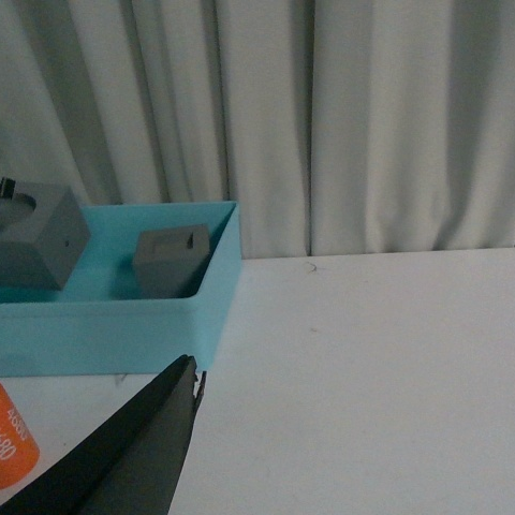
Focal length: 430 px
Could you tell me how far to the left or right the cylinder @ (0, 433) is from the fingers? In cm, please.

25.7 cm left.

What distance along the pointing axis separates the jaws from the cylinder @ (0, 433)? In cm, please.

14.4 cm.

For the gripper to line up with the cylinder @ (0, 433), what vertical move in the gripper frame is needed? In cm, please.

21.4 cm down.

